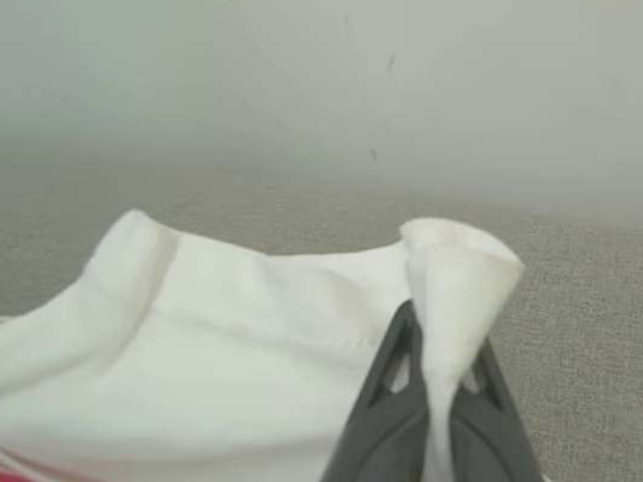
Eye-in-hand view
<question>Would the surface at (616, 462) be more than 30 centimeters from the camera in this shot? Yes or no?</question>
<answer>no</answer>
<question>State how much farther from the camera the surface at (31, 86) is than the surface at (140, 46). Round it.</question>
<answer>approx. 11 centimeters</answer>
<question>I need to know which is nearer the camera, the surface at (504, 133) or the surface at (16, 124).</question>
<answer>the surface at (504, 133)</answer>
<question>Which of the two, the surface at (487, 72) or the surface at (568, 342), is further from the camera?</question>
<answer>the surface at (487, 72)</answer>
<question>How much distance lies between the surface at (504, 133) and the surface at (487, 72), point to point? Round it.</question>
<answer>approx. 6 centimeters</answer>
